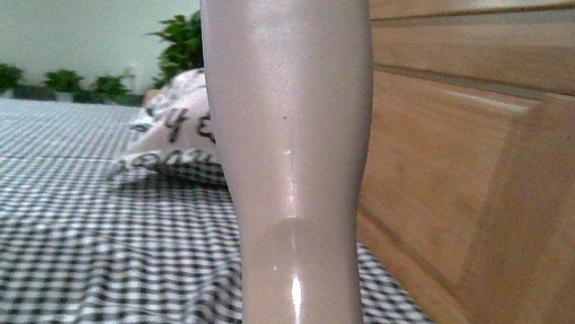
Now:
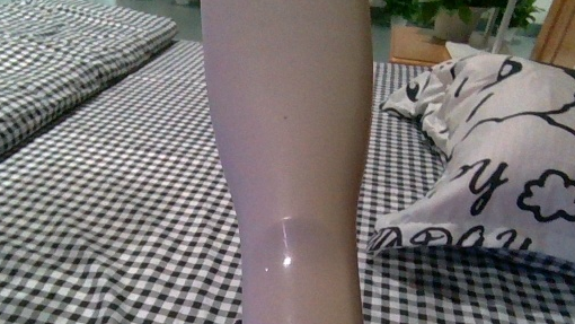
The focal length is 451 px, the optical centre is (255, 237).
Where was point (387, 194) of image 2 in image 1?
hidden
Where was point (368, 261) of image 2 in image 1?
hidden
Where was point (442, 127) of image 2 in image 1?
hidden
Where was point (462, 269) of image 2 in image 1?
hidden
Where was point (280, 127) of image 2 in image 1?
moved
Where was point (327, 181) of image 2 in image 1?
moved
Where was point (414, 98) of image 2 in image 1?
hidden
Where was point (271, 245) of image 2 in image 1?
moved
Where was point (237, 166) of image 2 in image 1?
moved
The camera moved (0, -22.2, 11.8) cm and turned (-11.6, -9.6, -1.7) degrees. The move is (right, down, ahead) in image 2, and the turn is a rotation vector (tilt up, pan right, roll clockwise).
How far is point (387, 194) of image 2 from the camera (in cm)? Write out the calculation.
In image 1: hidden, so can't triangulate
Depth ≈ 74.7 cm
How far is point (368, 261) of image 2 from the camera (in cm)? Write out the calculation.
In image 1: hidden, so can't triangulate
Depth ≈ 60.0 cm
